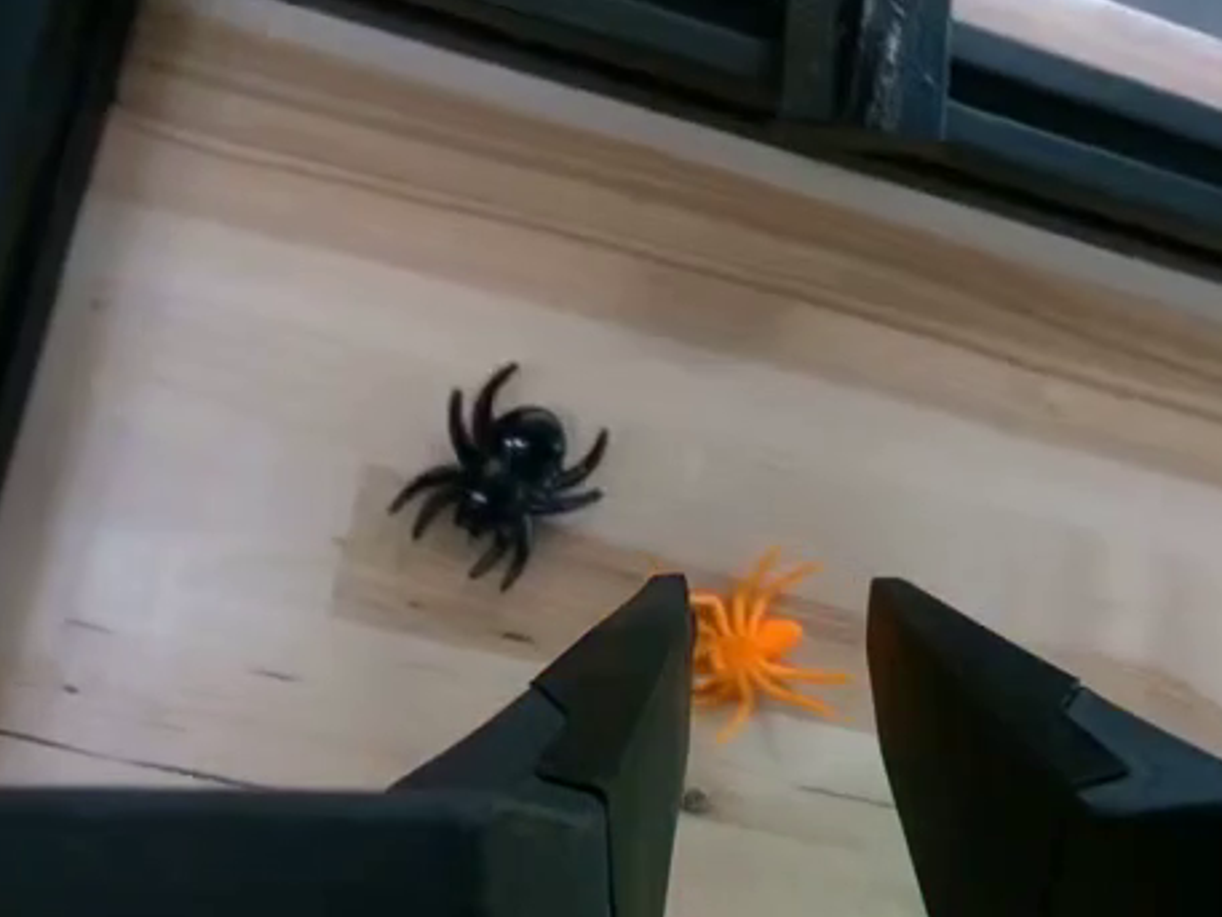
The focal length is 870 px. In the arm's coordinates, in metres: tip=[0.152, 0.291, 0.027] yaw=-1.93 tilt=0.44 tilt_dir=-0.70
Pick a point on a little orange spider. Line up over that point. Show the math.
Little orange spider: at (758, 642)
Where the gripper would land: (741, 600)
Gap right in the picture ≈ 0.003 m
Gap up in the picture ≈ -0.007 m
Picture right, in the arm's axes = (cos(yaw), sin(yaw)) = (cos(-1.93), sin(-1.93)) = (-0.352, -0.936)
Picture up, in the arm's axes = (-sin(yaw), cos(yaw)) = (0.936, -0.352)
Move = gap right × picture right + gap up × picture up = 0.003 × (-0.352, -0.936) + (-0.007) × (0.936, -0.352) = (-0.008, 0.000) m
New position = tip + move = (0.152, 0.291) + (-0.008, 0.000) = (0.144, 0.291) m
Length of the move = √((-0.008)² + 0.000²) = 0.008 m
Lined up before the move (within 0.02 m)? 0.008 < 0.02, so yes
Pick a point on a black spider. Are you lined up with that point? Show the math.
Black spider: at (498, 479)
Where the gripper would land: (741, 600)
Gap right in the picture ≈ -0.038 m
Gap up in the picture ≈ 0.020 m
Picture right, in the arm's axes = (cos(yaw), sin(yaw)) = (cos(-1.93), sin(-1.93)) = (-0.352, -0.936)
Picture up, in the arm's axes = (-sin(yaw), cos(yaw)) = (0.936, -0.352)
Move = gap right × picture right + gap up × picture up = -0.038 × (-0.352, -0.936) + 0.020 × (0.936, -0.352) = (0.032, 0.029) m
New position = tip + move = (0.152, 0.291) + (0.032, 0.029) = (0.184, 0.320) m
Length of the move = √(0.032² + 0.029²) = 0.043 m
Lined up (within 0.02 m)? 0.043 ≥ 0.02, so no
